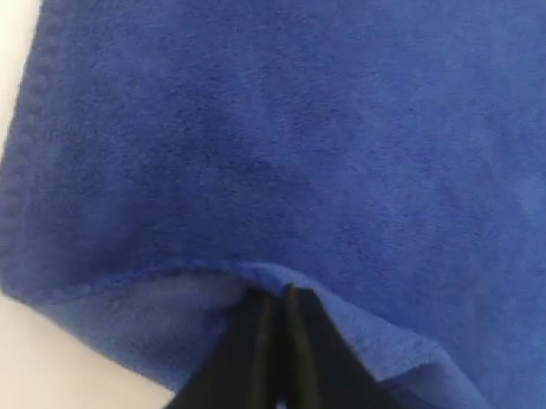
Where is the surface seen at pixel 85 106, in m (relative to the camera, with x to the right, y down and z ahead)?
(-0.045, -0.023, 0.138)

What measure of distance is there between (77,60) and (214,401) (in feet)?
0.30

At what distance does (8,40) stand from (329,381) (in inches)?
4.50

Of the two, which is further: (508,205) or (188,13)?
(508,205)

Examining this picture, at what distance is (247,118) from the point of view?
6.12 inches

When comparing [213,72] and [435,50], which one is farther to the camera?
[435,50]

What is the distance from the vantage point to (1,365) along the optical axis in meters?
0.14

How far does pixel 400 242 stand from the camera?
18.3 cm

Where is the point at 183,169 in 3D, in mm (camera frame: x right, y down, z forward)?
(-23, -9, 149)

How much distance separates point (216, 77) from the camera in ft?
0.50

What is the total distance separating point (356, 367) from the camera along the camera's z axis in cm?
8.7

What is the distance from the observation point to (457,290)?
197 mm

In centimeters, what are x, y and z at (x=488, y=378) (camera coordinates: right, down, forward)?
(7.4, 6.0, 20.5)

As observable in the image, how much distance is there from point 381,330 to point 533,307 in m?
0.07

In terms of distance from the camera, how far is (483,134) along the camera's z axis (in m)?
0.20

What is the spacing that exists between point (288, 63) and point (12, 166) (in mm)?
77

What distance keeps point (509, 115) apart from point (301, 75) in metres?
0.09

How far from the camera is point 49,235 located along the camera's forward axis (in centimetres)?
13.7

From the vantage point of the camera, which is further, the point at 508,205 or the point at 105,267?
the point at 508,205

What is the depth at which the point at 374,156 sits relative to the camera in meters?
0.18

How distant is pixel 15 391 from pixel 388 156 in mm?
120
